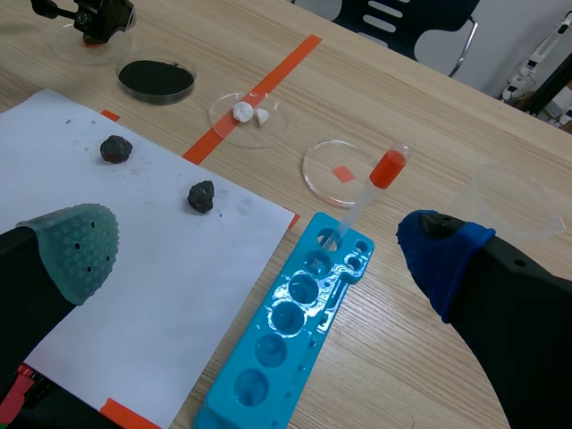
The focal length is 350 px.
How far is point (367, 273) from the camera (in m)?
0.324
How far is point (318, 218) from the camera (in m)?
0.256
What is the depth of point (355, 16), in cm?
109.1
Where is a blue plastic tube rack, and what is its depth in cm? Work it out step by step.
Location: (315, 313)
Opposite edges: (252, 317), (317, 354)
Span in pixels = √((317 − 252)² + (354 − 317)²) = 75 px
Physical span ≈ 4.6 cm
Depth = focal length × physical span ÷ span in pixels = 350 × 4.6 ÷ 75 = 21.5 cm
